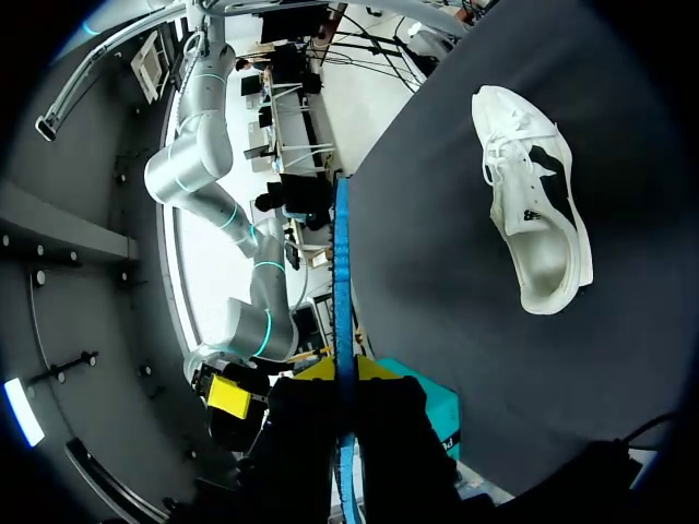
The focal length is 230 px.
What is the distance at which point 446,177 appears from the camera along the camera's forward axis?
377 mm

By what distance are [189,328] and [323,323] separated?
1.969 meters

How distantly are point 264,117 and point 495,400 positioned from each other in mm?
3947

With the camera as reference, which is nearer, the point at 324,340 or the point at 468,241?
the point at 468,241

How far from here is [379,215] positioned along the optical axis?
26.01 inches

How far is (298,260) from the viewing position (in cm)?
288.9

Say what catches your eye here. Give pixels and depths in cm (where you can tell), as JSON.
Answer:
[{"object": "insole", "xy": [341, 263]}, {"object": "shoe", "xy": [535, 209], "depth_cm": 15.7}]

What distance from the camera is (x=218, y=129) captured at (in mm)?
322

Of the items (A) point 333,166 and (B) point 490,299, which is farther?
(A) point 333,166

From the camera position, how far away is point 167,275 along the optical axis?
93.74 inches

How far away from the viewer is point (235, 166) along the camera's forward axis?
3083mm

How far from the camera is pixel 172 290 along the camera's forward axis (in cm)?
239.1

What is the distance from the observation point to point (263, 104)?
2.837 m

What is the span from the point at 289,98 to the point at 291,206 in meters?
2.849

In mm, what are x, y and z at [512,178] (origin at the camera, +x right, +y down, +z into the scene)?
(169, -91, 179)

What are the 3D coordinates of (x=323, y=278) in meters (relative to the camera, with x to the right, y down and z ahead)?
(-0.352, 0.165, 3.390)

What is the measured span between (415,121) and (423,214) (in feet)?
0.674
